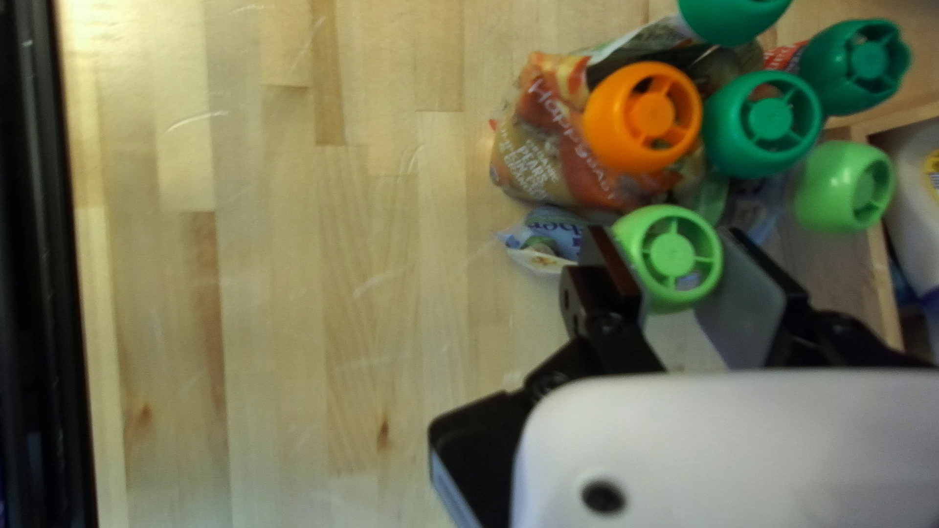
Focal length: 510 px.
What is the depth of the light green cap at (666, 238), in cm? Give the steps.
Physical size ≈ 3.1 cm
Opposite edges: (650, 205), (697, 301)
Size in pixels = √((697 - 650)² + (301 - 205)²) = 107 px
Depth = focal length · physical size / size in pixels = 510 · 3.1 / 107 = 14.8 cm
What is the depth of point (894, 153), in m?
0.293
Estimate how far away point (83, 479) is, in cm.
28.8
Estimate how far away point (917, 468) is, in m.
0.066
